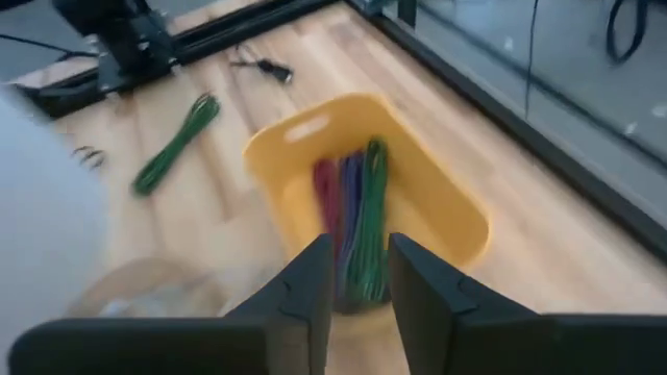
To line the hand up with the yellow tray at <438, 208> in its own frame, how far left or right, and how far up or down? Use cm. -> 8.3 cm right, 6.3 cm down
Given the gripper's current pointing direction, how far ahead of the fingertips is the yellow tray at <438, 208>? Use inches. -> 6.8 in
